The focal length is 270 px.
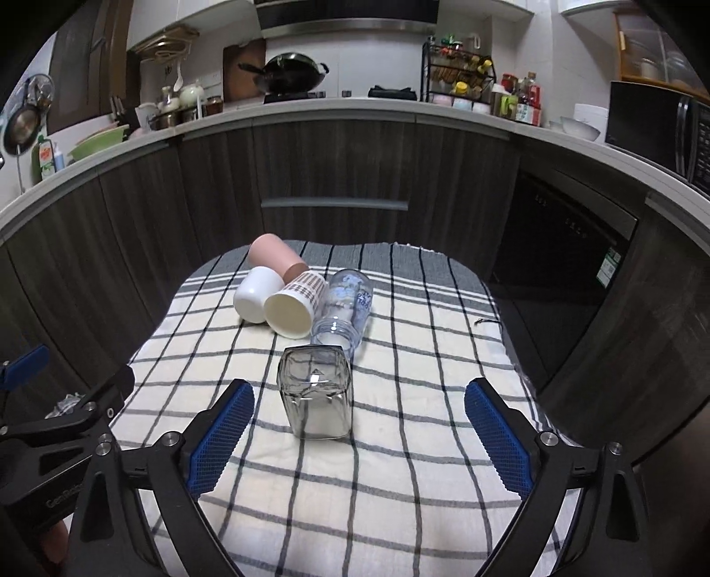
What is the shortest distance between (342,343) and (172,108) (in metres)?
1.702

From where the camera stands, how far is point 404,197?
3.171 ft

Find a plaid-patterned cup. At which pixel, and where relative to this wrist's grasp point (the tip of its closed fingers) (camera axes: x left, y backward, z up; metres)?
[294,304], offset (0.083, -0.213, 0.037)

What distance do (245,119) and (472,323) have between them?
1007mm

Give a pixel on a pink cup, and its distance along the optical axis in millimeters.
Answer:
(275, 257), 430 millimeters

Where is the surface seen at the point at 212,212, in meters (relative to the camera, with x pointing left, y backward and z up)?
(0.646, -1.029, 0.410)

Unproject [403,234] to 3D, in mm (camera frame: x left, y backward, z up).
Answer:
(-177, -1061, 286)

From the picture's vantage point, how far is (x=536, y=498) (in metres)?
0.043

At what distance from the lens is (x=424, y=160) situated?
862 mm

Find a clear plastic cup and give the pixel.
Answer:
(346, 306)

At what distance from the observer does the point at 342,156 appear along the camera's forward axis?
2.882 feet

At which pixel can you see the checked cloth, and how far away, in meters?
(399, 444), 0.257 meters

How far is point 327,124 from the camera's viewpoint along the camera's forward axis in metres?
0.801

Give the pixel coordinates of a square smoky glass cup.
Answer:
(316, 392)

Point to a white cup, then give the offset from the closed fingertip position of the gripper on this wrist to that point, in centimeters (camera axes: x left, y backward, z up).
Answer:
[257,292], offset (14.3, -23.4, 5.4)

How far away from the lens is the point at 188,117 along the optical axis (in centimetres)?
103.3

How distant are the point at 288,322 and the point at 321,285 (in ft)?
0.251

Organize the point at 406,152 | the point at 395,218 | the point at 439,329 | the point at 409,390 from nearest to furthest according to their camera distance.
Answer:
the point at 409,390, the point at 439,329, the point at 406,152, the point at 395,218

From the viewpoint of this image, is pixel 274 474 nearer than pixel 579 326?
Yes

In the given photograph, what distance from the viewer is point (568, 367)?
0.539 meters

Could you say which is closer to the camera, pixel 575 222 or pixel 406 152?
pixel 575 222

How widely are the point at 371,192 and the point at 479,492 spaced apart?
977 mm

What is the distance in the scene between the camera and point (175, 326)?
0.379 metres
